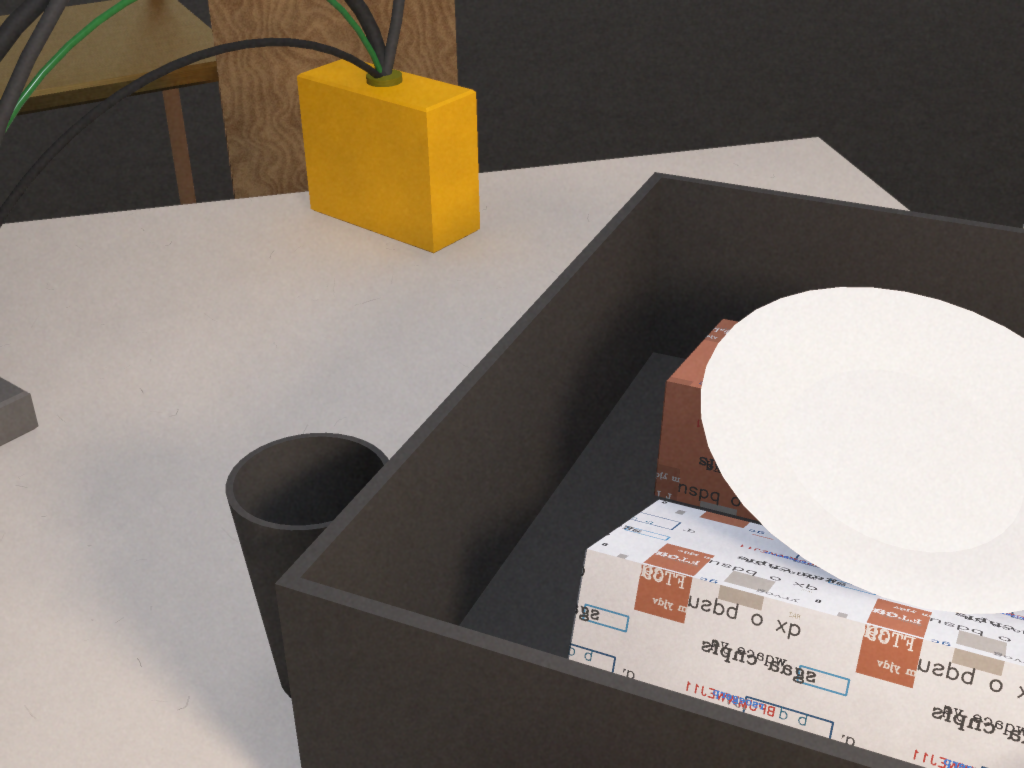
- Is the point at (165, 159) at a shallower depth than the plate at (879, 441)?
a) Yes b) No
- b
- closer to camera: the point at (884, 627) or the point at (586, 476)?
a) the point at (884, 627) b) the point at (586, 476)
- a
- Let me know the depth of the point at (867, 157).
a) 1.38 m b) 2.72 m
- b
